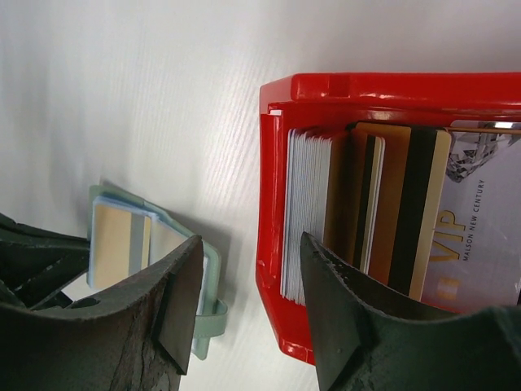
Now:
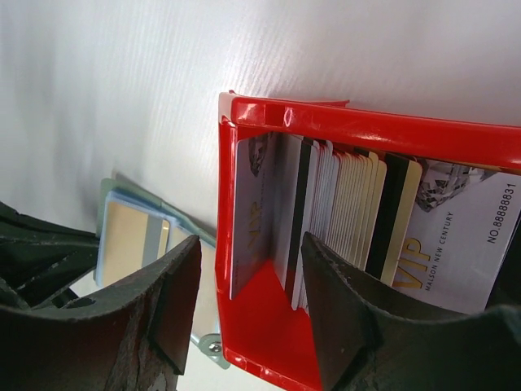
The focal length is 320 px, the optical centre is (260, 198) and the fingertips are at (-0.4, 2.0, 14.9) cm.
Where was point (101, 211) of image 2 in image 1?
[90, 215]
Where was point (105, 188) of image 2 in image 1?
[93, 194]
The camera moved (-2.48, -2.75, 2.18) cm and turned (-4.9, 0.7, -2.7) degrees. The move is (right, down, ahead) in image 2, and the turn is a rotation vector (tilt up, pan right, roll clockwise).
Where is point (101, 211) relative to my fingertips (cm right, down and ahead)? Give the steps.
In image 1: (90, 215)
Lens distortion: small
Corrected for the turn = (90, 215) rotated by (4.9, -0.7, 2.7) degrees = (85, 179)
Shift in y = 179 − 211 = -32 px
Pixels from centre = 179 − 198 = -19 px
Depth = (focal length × move down − pixels from centre × move ahead) ÷ shift = (320 × (-2.75) − (-19) × 2.18) ÷ (-32) = (-880 − (-41.42)) ÷ (-32) = -838.58 ÷ (-32) = 26.2 cm
Right of the camera = (x − centre x) × depth ÷ focal length = (101 − 260) × 26.2 ÷ 320 = -13.0 cm
Down from the camera = (y − centre y) × depth ÷ focal length = (211 − 198) × 26.2 ÷ 320 = 1.1 cm
Offset = (right, down, depth) − fingertips = (-13.0, 1.1, 26.2) − (-0.4, 2.0, 14.9) = (-12.6, -0.9, 11.3) cm
Would closing now pinch that exact spot? no
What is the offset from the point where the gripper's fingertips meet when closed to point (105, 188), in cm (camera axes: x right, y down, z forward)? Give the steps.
In image 1: (93, 194)
Lens distortion: small
Corrected for the turn = (93, 194) rotated by (4.9, -0.7, 2.7) degrees = (88, 158)
Shift in y = 158 − 188 = -30 px
Pixels from centre = 158 − 198 = -40 px
Depth = (focal length × move down − pixels from centre × move ahead) ÷ shift = (320 × (-2.75) − (-40) × 2.18) ÷ (-30) = (-880 − (-87.2)) ÷ (-30) = -792.8 ÷ (-30) = 26.4 cm
Right of the camera = (x − centre x) × depth ÷ focal length = (105 − 260) × 26.4 ÷ 320 = -12.8 cm
Down from the camera = (y − centre y) × depth ÷ focal length = (188 − 198) × 26.4 ÷ 320 = -0.8 cm
Offset = (right, down, depth) − fingertips = (-12.8, -0.8, 26.4) − (-0.4, 2.0, 14.9) = (-12.4, -2.8, 11.5) cm
Would closing now pinch that exact spot? no
